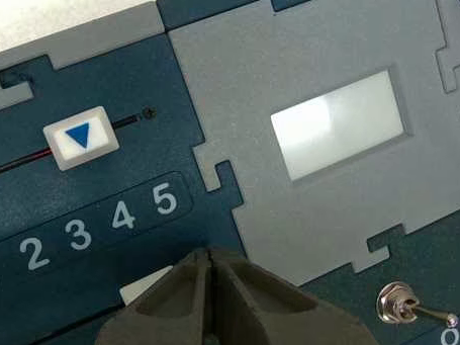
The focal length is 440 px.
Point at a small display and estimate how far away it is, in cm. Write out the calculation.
Position in the image: (339, 124)
Opposite edges: (326, 93), (352, 157)
Apparent size = √((352 − 326)² + (157 − 93)²) = 69 px
True size ≈ 2.5 cm
Depth = focal length × true size ÷ apparent size = 440 × 2.5 ÷ 69 = 15.9 cm
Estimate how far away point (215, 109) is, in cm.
14.6
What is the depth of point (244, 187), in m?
0.151
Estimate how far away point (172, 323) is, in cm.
8.4
